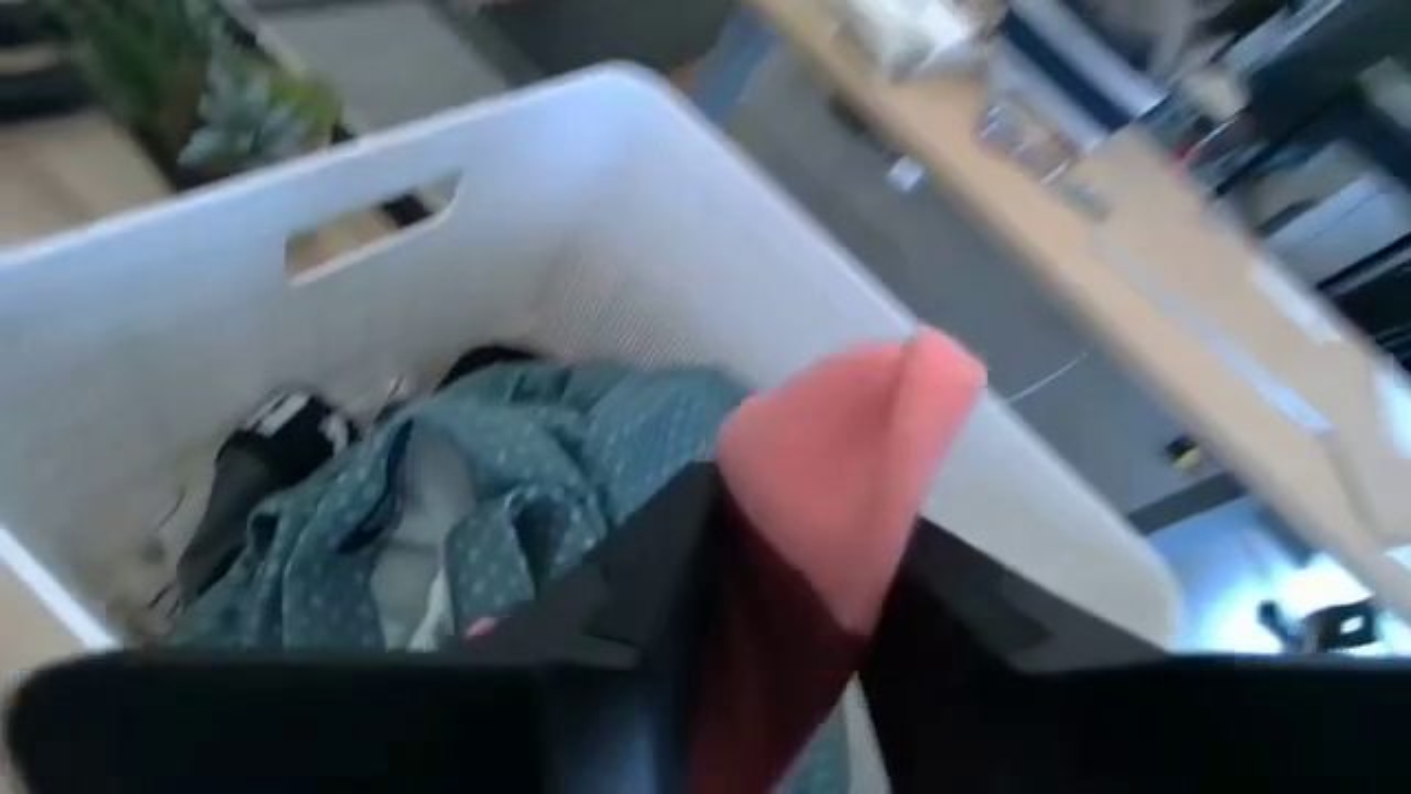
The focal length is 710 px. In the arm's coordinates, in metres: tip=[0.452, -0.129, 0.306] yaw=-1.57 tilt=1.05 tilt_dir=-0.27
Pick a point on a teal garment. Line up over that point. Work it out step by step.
Teal garment: at (576, 437)
Going straight down, the gripper lands at: (772, 518)
Offset right in the picture: about 0.002 m
Offset up in the picture: about 0.101 m
Picture right, in the arm's axes = (cos(yaw), sin(yaw)) = (cos(-1.57), sin(-1.57)) = (0.001, -1.000)
Picture up, in the arm's axes = (-sin(yaw), cos(yaw)) = (1.000, 0.001)
Move = offset right * picture right + offset up * picture up = 0.002 * (0.001, -1.000) + 0.101 * (1.000, 0.001) = (0.101, -0.002) m
New position = tip + move = (0.452, -0.129) + (0.101, -0.002) = (0.553, -0.131) m
Distance to move = sqrt(0.101^2 + (-0.002)^2) = 0.101 m
Lined up already (within 0.02 m)? 0.101 >= 0.02, so no
